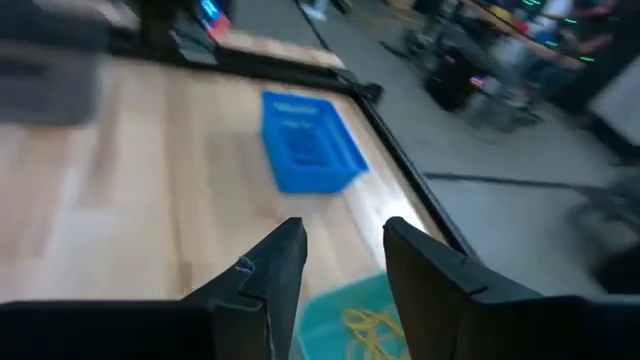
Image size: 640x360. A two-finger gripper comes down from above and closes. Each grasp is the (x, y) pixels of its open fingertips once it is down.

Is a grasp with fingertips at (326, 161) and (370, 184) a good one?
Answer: Yes

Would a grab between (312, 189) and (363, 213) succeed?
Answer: No

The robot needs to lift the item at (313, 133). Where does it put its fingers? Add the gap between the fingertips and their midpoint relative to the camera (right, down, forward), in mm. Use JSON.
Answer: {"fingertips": [[251, 144], [290, 148]], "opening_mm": 53, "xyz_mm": [-60, -41, 420]}

